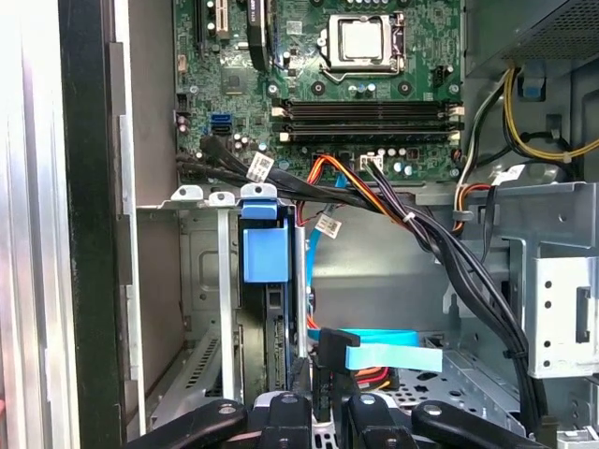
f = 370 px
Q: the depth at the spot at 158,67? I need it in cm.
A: 26.7 cm.
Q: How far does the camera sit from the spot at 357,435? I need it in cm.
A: 9.3 cm.
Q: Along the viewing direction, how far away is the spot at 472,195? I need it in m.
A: 0.298 m.
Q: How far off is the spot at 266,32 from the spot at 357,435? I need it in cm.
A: 24.5 cm.
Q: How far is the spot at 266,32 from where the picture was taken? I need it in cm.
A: 24.9 cm.
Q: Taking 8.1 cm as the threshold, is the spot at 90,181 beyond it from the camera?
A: Yes.
